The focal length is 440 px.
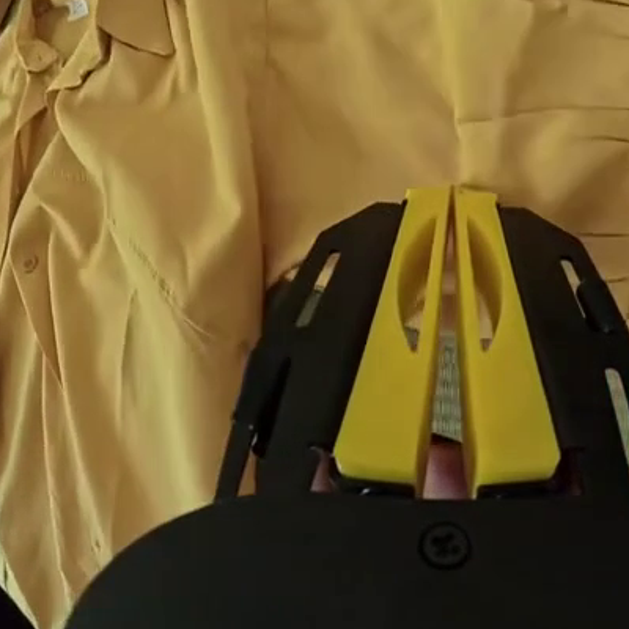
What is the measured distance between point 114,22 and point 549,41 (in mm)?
292

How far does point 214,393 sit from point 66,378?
0.544ft

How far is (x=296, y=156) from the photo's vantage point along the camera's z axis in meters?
0.231

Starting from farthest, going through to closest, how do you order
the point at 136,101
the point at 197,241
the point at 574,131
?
the point at 136,101 → the point at 197,241 → the point at 574,131

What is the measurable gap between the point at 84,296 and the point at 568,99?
33.2cm

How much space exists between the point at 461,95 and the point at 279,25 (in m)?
0.139

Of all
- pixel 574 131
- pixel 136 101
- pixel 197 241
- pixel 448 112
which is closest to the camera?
pixel 574 131

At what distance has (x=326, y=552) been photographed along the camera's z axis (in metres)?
0.054

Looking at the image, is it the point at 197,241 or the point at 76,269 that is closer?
the point at 197,241

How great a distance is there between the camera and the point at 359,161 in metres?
0.212

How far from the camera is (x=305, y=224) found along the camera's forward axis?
0.226 m

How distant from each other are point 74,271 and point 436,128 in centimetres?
28.1

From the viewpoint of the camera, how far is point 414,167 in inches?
7.74

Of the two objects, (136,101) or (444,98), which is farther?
(136,101)

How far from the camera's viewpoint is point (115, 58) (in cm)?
28.0

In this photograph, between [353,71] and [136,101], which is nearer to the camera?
[353,71]

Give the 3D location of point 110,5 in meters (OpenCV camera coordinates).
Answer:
(-0.165, -0.205, 0.262)

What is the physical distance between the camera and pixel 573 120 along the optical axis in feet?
0.494

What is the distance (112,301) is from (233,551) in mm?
276

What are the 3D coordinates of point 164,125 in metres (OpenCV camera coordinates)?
(-0.099, -0.110, 0.258)

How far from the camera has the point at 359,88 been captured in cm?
21.3

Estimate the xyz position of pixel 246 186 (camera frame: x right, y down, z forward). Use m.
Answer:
(-0.038, -0.065, 0.230)

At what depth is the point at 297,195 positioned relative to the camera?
0.751 ft
